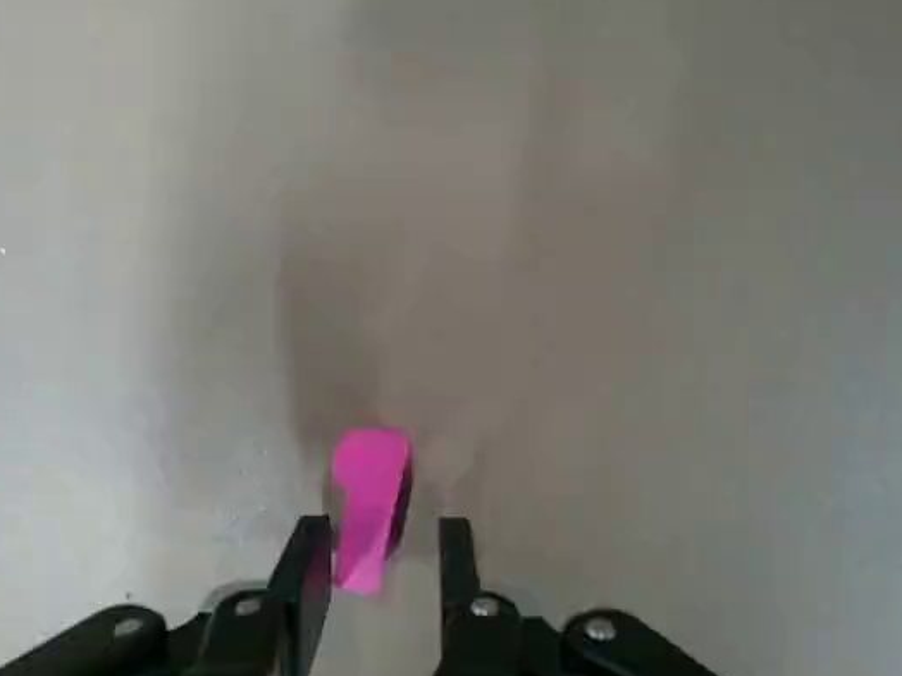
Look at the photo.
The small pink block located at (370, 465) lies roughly 0.022 metres from the fingertips.
